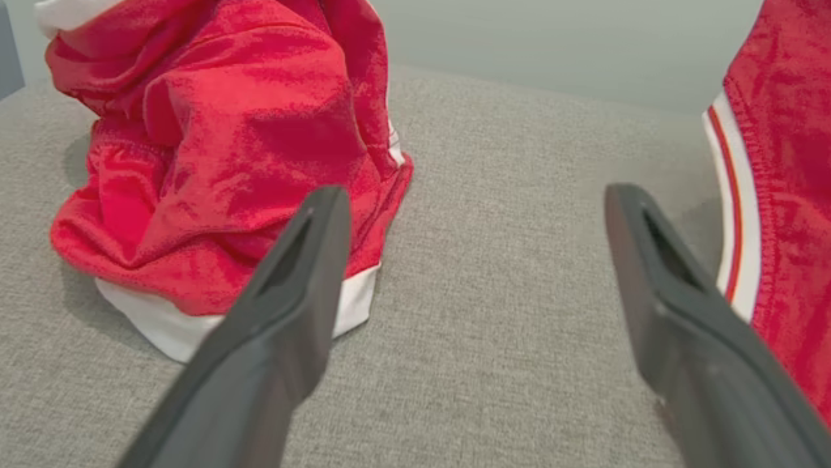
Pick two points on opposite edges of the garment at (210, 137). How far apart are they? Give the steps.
Actual span ≈ 12.9 cm
Edge pixels: (86, 159), (387, 108)
Apparent span = sqrt((387 - 86)^2 + (159 - 108)^2) = 305 px
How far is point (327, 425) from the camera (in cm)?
20.9
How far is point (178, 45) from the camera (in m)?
0.252
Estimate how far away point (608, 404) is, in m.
0.230
